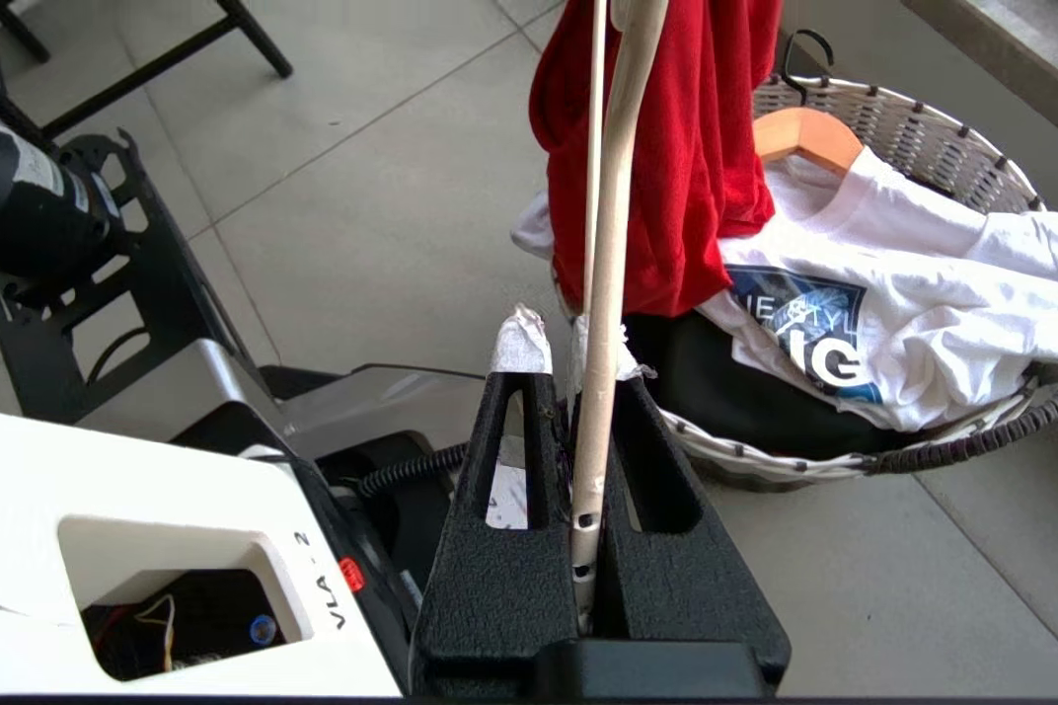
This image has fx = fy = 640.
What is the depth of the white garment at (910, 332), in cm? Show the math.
Actual size ≈ 17.8 cm
Edge pixels: (879, 425), (954, 202)
Apparent size = sqrt((954 - 879)^2 + (425 - 202)^2) = 235 px
Depth = focal length * actual size / apparent size = 640 * 17.8 / 235 = 48.5 cm
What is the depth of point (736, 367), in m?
0.50
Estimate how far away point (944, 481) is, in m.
0.73
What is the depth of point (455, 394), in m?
0.61
